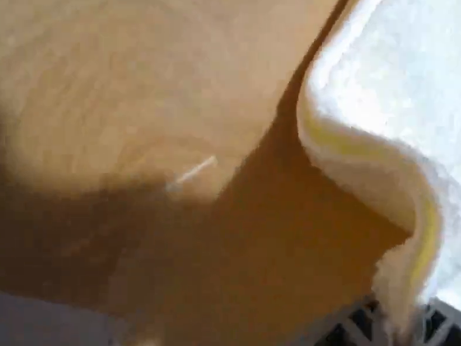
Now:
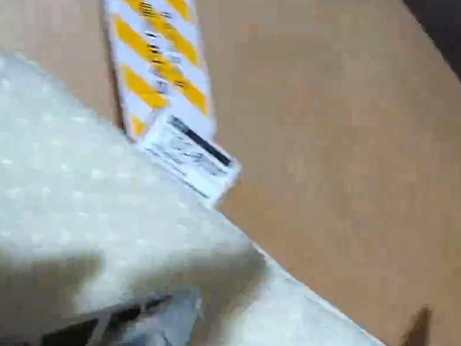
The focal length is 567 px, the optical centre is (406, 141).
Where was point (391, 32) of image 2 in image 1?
out of view
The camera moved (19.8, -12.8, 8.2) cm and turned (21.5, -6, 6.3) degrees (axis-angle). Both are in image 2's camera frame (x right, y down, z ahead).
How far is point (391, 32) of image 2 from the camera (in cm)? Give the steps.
In image 1: out of view, so can't triangulate
Depth by eye ≈ 31.4 cm
